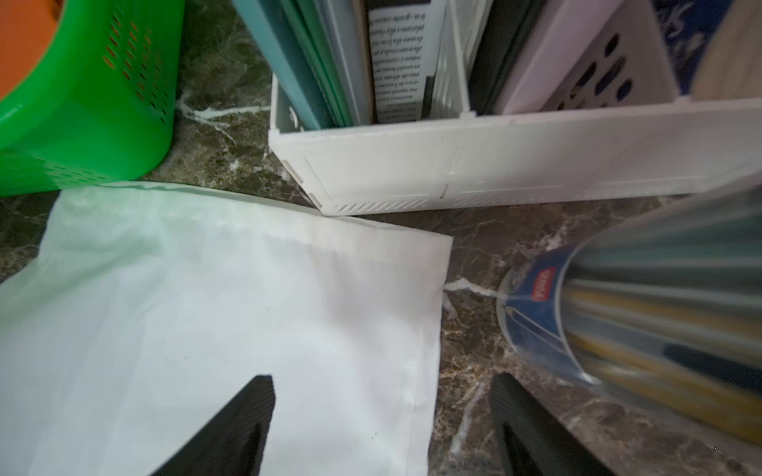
To reach the basket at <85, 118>, the hand has to go left.
The fabric at <183, 290> lies roughly 16.6 cm from the fingertips.
The vertical component of the basket's offset from the gripper axis, in the wrist image, is 7.8 cm up.
